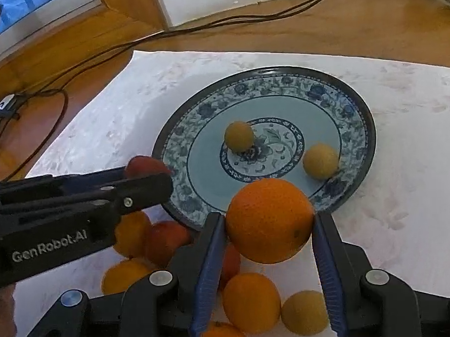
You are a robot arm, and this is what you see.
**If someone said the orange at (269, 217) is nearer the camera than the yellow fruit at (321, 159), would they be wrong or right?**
right

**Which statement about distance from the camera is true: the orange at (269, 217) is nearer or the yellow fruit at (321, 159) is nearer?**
the orange is nearer

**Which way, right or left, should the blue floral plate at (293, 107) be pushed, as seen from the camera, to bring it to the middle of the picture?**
left

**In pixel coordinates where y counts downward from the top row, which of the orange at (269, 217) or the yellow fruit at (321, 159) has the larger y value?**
the orange

